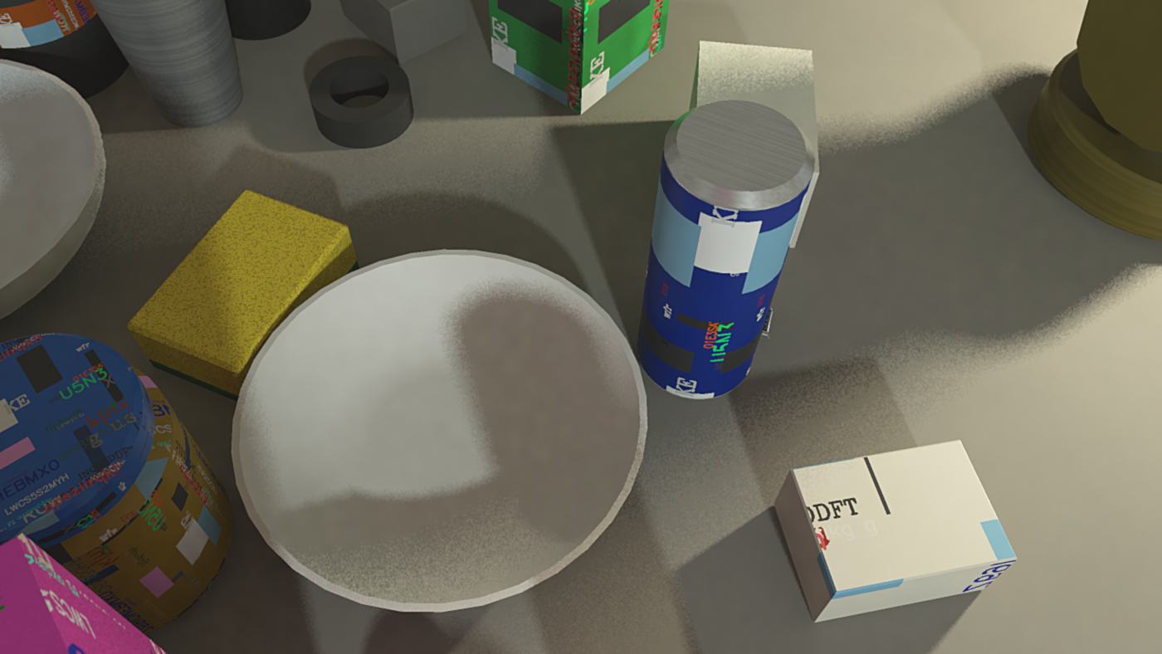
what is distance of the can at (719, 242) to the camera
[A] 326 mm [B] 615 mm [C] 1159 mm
A
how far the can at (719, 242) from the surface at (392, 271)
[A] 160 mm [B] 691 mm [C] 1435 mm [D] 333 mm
A
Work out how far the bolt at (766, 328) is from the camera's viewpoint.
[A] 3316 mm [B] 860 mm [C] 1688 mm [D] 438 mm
D
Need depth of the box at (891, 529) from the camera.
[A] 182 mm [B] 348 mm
B
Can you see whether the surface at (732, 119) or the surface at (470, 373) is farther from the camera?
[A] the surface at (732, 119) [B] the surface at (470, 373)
B
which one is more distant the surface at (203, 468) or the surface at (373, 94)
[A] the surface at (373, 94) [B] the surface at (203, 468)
A
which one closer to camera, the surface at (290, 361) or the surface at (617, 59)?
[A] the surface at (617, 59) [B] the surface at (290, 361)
B
